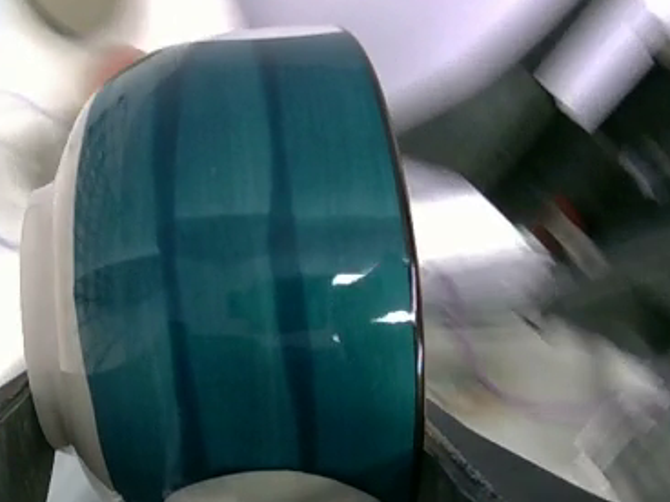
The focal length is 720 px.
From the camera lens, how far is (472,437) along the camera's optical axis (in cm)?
10.7

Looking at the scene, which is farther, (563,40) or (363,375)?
(563,40)

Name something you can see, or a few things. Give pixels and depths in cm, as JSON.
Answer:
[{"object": "bowl", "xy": [230, 279], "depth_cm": 9.8}]

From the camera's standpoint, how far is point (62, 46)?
1.658ft

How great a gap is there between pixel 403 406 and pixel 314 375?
15mm

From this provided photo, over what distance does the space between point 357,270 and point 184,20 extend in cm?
59.5

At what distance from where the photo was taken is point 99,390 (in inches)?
4.03

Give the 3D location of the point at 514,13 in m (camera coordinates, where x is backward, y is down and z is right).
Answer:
(-0.719, -0.225, 0.168)

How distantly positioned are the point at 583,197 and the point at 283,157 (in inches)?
9.21

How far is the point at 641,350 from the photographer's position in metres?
0.259

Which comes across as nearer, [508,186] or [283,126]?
[283,126]

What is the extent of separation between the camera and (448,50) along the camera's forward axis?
29.82 inches

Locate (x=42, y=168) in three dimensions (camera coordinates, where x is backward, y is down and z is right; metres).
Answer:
(-0.474, -0.057, -0.201)

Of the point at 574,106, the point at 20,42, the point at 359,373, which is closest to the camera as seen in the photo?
the point at 359,373

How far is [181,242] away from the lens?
0.326ft

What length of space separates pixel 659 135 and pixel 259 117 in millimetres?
236

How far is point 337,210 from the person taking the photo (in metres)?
0.104

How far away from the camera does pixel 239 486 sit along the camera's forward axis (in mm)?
104
